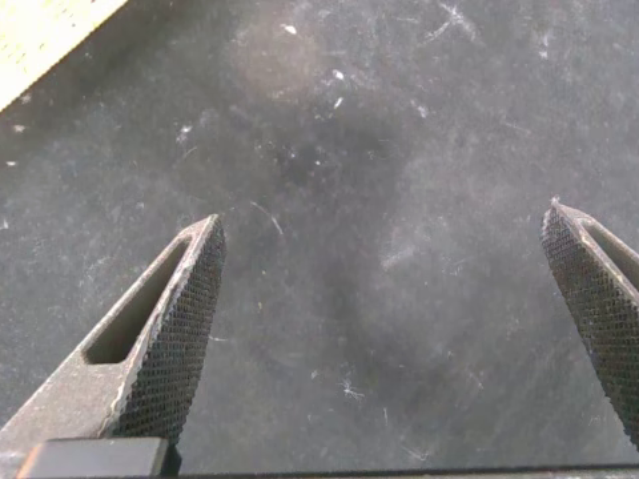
The actual distance between pixel (615, 286) and pixel (306, 242) is close to 154mm.
When pixel (615, 286) and pixel (306, 242) are compared by distance to the camera, the closer is pixel (615, 286).
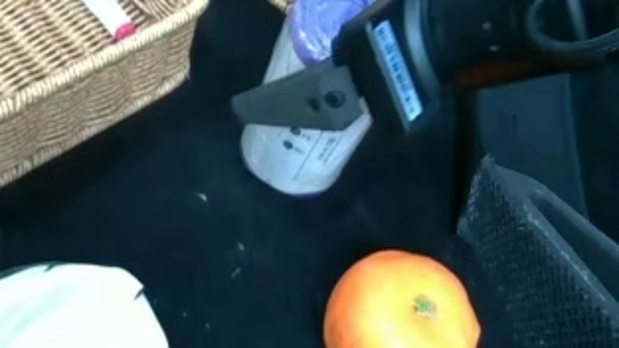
The actual distance between pixel (341, 84) and pixel (246, 70) is close to 171mm.
When pixel (335, 327) and pixel (578, 80) are compared by distance to the camera, the closer is pixel (335, 327).
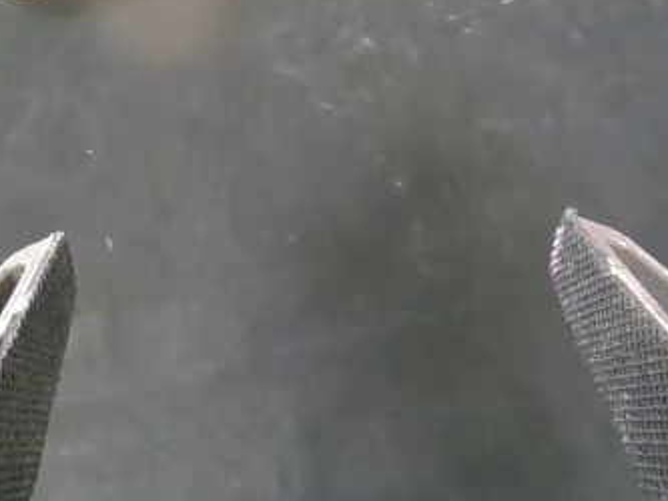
The actual distance between pixel (556, 197) and pixel (654, 165) is close to 62mm.
When pixel (7, 499) and pixel (564, 491) are compared by distance to the camera, the closer is pixel (7, 499).
